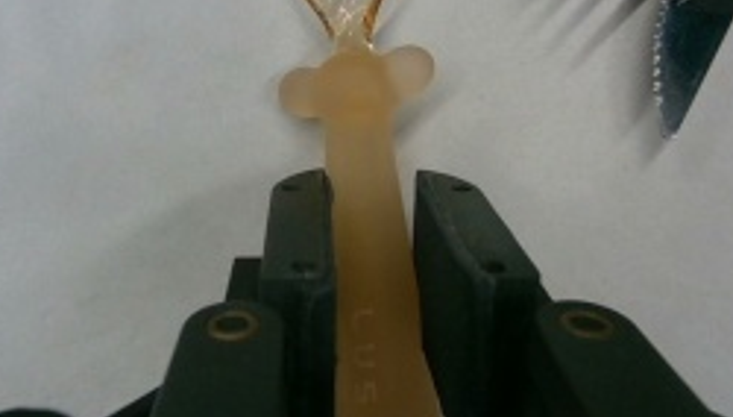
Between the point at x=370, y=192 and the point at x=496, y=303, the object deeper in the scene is the point at x=370, y=192.
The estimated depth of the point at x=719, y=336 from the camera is 0.118 metres.
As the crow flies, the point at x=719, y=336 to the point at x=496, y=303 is 0.067 metres.
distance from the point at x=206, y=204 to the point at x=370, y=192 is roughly 0.033 metres
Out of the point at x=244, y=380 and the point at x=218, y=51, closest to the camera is the point at x=244, y=380.
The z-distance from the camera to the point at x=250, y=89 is 0.114 metres.
